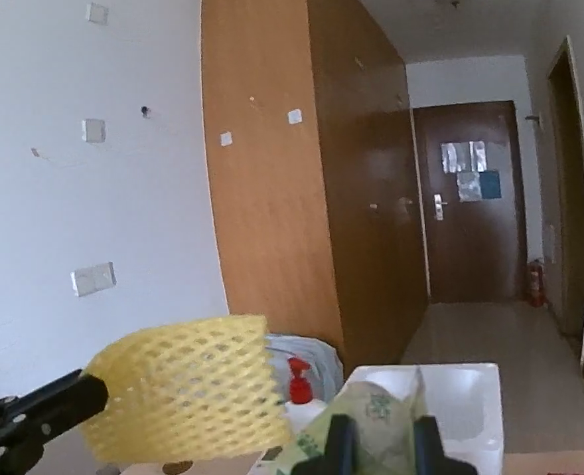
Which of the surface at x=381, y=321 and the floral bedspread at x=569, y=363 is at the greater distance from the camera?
I can't see the floral bedspread here.

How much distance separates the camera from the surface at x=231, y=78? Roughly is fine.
1.8 m

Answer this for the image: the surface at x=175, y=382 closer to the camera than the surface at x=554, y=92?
yes

